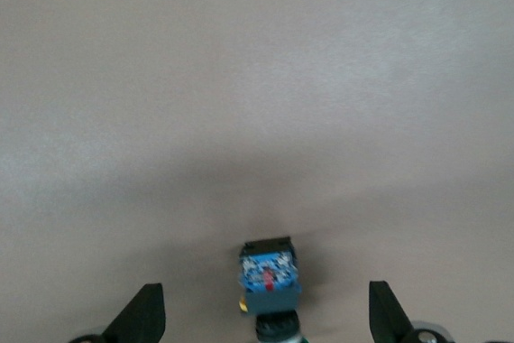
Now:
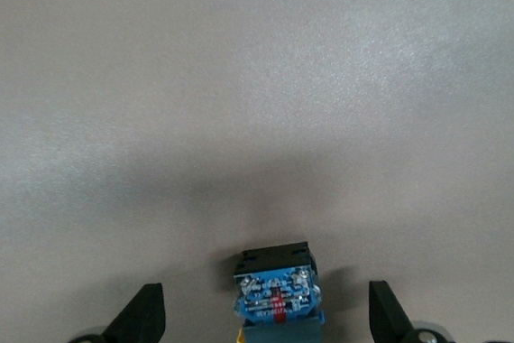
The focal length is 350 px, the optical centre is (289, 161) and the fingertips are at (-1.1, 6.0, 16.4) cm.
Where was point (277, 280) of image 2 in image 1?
[267, 262]
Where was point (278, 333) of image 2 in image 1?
[268, 298]
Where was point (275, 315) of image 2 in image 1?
[266, 285]
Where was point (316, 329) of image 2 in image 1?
[294, 295]
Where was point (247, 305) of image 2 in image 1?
[247, 278]
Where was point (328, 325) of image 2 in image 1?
[303, 293]
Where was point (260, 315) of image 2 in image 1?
[256, 285]
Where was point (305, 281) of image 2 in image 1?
[287, 263]
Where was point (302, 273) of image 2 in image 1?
[285, 258]
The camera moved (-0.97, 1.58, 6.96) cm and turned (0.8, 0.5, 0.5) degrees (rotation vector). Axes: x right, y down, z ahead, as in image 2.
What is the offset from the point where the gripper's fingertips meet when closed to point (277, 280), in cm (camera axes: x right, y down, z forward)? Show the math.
In image 1: (267, 262)
Lens distortion: small
With the camera's turn undone = (267, 262) rotated by (-0.8, -0.5, -0.5) degrees = (265, 268)
Parallax in x = 265 - 277 = -12 px
Pixels from centre = 265 - 289 = -24 px
Depth = (focal length * move right - pixels from centre * move ahead) / parallax = (350 * (-0.97) - (-24) * 6.96) / (-12) = (-339.5 - (-167.04)) / (-12) = -172.46 / (-12) = 14.4 cm
Right of the camera = (x - centre x) * depth / focal length = (277 - 289) * 14.4 / 350 = -0.5 cm
Down from the camera = (y - centre y) * depth / focal length = (280 - 161) * 14.4 / 350 = 4.9 cm
From the fingertips = (right, down, depth) - fingertips = (-0.5, 4.9, 14.4) - (-1.1, 6.0, 16.4) = (0.6, -1.1, -2.0) cm
Between the fingers? maybe
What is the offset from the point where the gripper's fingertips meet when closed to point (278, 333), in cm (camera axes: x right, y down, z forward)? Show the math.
In image 1: (268, 298)
Lens distortion: small
With the camera's turn undone = (268, 298) rotated by (-0.8, -0.5, -0.5) degrees = (266, 304)
Parallax in y = 304 - 333 = -29 px
Pixels from centre = 304 - 161 = 143 px
Depth = (focal length * move down - pixels from centre * move ahead) / parallax = (350 * 1.58 - 143 * 6.96) / (-29) = (553 - 995.28) / (-29) = -442.28 / (-29) = 15.3 cm
Right of the camera = (x - centre x) * depth / focal length = (278 - 289) * 15.3 / 350 = -0.5 cm
Down from the camera = (y - centre y) * depth / focal length = (333 - 161) * 15.3 / 350 = 7.5 cm
From the fingertips = (right, down, depth) - fingertips = (-0.5, 7.5, 15.3) - (-1.1, 6.0, 16.4) = (0.6, 1.5, -1.1) cm
Between the fingers? maybe
